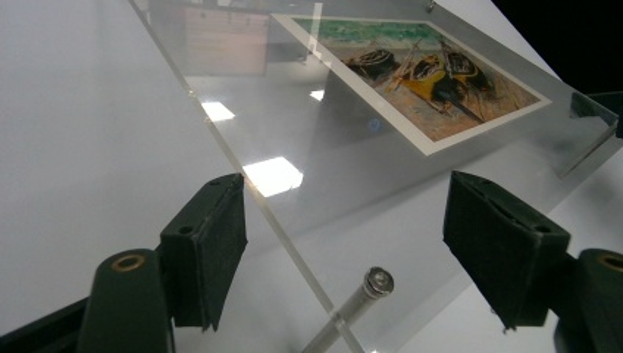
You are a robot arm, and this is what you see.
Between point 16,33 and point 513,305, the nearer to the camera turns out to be point 513,305.
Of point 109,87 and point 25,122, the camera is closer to point 25,122.
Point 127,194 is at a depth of 13.2 cm.
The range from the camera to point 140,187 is 13.6 cm.
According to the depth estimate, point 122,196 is 13.1 cm from the camera.
